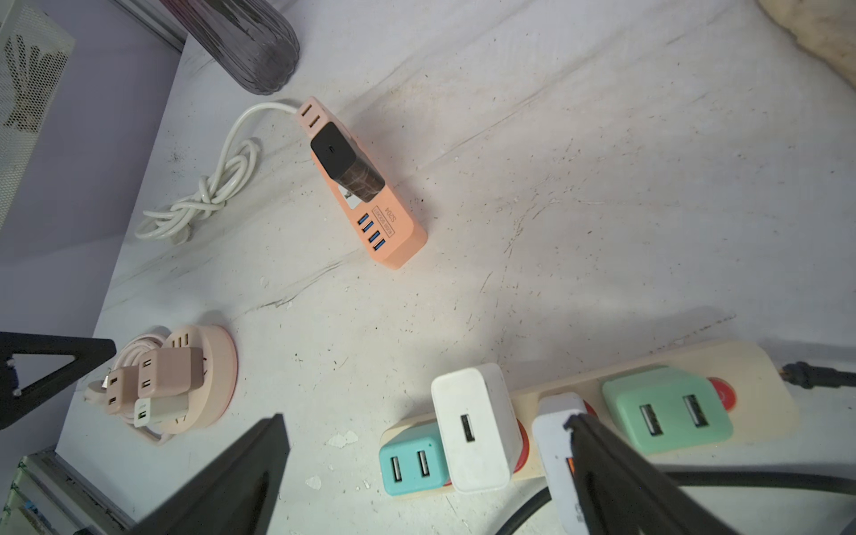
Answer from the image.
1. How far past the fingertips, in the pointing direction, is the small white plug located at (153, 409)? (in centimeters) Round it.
Approx. 14 cm
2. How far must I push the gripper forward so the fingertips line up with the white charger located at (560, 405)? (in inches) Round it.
Approx. 2 in
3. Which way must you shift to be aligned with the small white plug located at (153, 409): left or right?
Left
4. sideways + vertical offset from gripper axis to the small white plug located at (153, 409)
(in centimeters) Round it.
Left by 27 cm, down by 17 cm
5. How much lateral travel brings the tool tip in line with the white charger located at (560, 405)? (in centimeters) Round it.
Right by 7 cm
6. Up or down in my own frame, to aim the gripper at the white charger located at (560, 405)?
Down
